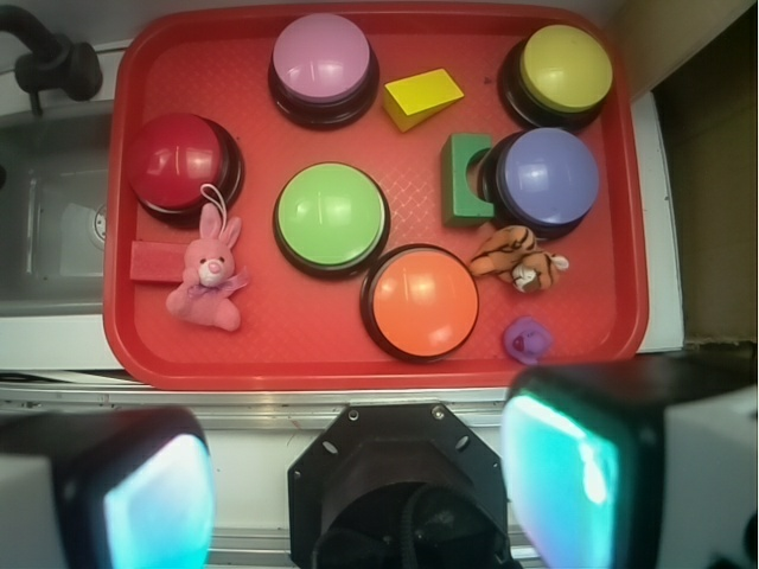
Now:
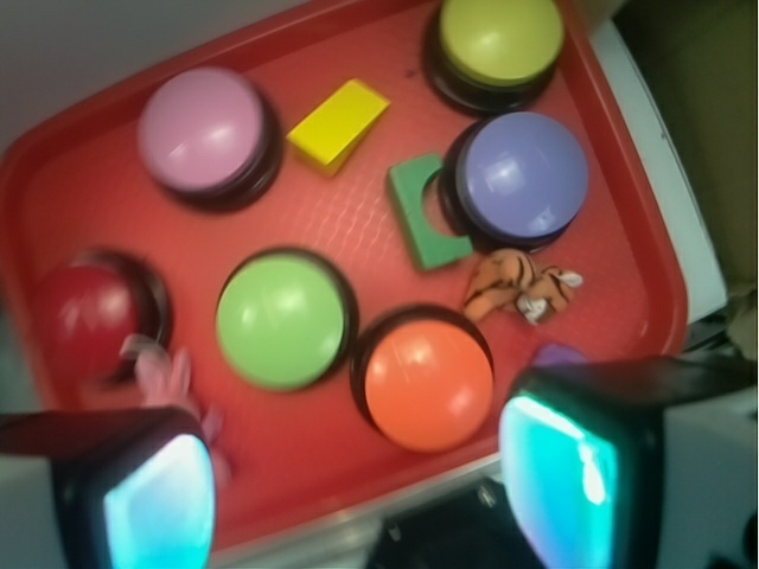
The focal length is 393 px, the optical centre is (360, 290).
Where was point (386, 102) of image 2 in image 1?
[462, 93]
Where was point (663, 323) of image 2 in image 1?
[622, 336]
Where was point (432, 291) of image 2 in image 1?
[448, 244]
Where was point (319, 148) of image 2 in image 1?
[402, 103]
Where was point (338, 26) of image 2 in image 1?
[447, 28]
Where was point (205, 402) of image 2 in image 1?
[240, 264]
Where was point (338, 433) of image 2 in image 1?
[334, 329]
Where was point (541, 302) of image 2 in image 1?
[532, 273]
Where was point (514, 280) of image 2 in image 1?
[517, 241]
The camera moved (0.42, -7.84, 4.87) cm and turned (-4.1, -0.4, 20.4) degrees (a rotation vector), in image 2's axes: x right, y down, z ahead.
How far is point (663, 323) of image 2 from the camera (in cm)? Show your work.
In image 1: (622, 336)
Lens distortion: too large to triangulate
Estimated depth: about 24.0 cm
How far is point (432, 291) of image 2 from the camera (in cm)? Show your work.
In image 1: (448, 244)
Lens distortion: small
With the camera's turn undone = (448, 244) rotated by (4.1, 0.4, -20.4) degrees = (425, 187)
Parallax in y = 187 - 291 = -104 px
Pixels from centre = 187 - 290 = -103 px
Depth = (focal length * move down - pixels from centre * move ahead) / parallax = (393 * (-7.84) - (-103) * 4.87) / (-104) = (-3081.12 - (-501.61)) / (-104) = -2579.51 / (-104) = 24.8 cm
